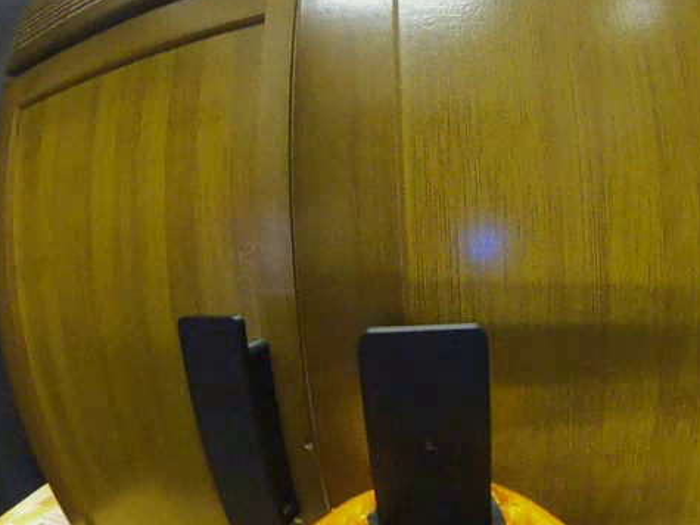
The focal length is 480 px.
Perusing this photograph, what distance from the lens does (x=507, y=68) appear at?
164mm

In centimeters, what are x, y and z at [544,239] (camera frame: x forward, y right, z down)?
(16.4, 7.1, -1.0)

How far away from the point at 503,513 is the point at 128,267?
217 mm

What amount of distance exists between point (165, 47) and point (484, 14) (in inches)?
6.48

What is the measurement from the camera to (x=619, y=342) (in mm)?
160

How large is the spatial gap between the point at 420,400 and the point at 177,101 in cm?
20.2

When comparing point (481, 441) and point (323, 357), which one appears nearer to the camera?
point (481, 441)

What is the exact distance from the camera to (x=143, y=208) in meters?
0.229

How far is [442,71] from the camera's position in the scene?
170 millimetres

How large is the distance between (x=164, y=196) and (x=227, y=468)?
0.478 ft

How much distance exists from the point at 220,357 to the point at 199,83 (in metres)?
0.148

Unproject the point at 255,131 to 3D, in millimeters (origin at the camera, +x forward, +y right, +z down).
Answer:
(205, -44, -66)

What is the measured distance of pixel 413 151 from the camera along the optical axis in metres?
0.173

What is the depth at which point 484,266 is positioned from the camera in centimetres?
17.0

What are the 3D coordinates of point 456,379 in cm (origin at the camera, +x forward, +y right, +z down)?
(10.4, 2.4, 3.1)

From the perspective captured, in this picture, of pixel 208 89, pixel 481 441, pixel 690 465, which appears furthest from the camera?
pixel 208 89

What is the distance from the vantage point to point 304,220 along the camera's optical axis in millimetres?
179

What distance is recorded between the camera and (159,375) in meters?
0.234

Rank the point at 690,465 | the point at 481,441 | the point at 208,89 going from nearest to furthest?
the point at 481,441, the point at 690,465, the point at 208,89

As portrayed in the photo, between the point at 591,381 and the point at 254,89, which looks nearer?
the point at 591,381

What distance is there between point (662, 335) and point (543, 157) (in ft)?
0.306

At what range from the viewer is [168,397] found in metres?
0.234
